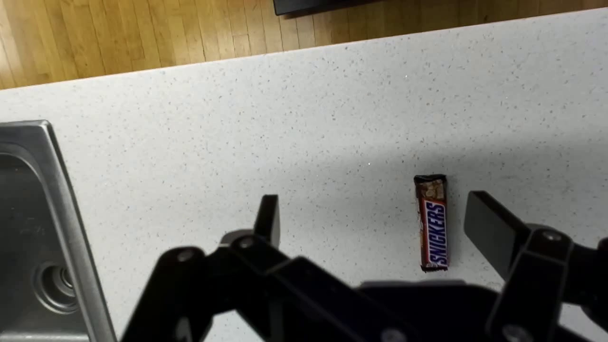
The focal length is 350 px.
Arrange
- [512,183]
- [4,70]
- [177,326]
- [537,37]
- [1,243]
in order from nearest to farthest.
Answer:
[177,326] → [537,37] → [512,183] → [1,243] → [4,70]

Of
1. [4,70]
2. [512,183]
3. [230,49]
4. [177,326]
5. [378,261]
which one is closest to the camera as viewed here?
[177,326]

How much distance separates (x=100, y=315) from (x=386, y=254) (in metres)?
0.424

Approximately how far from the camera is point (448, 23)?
115.1 centimetres

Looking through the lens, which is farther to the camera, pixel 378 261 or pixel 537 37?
pixel 378 261

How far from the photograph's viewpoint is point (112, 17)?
4.198 feet

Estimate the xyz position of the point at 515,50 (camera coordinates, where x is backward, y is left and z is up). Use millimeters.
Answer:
(-343, -206, 115)

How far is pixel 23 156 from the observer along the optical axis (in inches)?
18.13

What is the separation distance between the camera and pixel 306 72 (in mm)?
379

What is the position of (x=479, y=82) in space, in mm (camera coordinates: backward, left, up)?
(-356, -177, 86)

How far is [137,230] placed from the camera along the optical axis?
463mm

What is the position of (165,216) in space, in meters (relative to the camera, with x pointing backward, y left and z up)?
(-0.452, 0.185, -0.065)

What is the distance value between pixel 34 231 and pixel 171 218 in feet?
1.305

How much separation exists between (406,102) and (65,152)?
0.429 meters

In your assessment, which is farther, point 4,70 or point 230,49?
point 4,70

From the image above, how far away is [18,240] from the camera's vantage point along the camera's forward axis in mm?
664

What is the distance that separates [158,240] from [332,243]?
232mm

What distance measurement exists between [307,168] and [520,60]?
0.809 feet

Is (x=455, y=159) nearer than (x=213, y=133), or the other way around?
(x=455, y=159)

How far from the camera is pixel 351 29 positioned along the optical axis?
1183mm

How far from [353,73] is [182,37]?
1.088 metres

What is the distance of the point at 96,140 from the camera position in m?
0.438

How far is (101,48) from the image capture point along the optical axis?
1.317 meters
